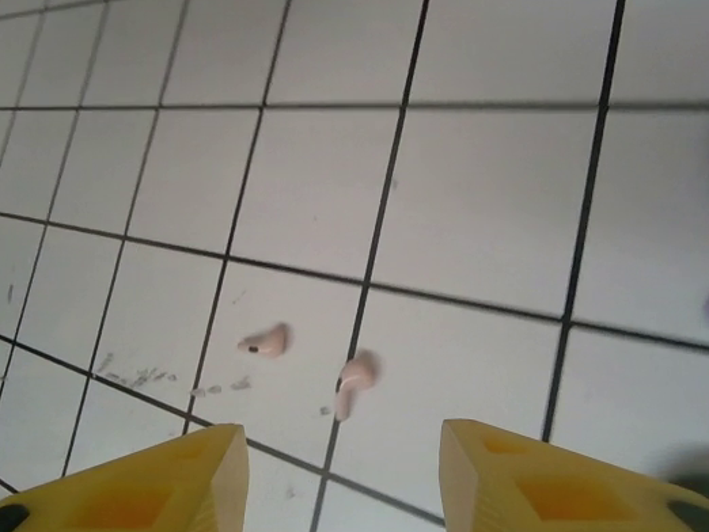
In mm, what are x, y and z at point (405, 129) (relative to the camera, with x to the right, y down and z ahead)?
(27, -74, 291)

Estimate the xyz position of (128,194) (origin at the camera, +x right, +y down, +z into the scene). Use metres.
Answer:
(-0.167, -0.053, 0.387)

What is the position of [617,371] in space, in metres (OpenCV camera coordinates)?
(0.109, 0.044, 0.227)

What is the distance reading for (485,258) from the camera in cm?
26.0

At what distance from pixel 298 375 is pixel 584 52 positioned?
21.7 centimetres

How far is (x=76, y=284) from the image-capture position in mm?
396

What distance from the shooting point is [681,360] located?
217 mm

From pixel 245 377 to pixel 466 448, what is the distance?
249mm

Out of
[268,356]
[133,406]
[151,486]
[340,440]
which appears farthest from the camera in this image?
[133,406]

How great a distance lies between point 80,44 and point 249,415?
0.364 m

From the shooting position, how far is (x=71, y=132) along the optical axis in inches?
17.17

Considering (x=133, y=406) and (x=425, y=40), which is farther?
(x=133, y=406)

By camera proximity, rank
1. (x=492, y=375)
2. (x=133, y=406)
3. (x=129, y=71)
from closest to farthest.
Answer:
1. (x=492, y=375)
2. (x=133, y=406)
3. (x=129, y=71)

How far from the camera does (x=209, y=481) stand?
7.0cm

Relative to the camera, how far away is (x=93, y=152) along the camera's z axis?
41.7 centimetres

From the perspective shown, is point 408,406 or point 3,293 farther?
point 3,293

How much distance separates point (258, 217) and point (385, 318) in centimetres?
10.5

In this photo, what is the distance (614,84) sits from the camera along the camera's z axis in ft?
0.808

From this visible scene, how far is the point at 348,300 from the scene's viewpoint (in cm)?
28.9

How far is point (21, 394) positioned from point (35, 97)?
0.265 meters

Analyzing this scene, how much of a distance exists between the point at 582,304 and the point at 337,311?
0.121m

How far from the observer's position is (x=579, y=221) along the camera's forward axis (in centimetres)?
24.3

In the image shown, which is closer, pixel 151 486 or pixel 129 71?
pixel 151 486
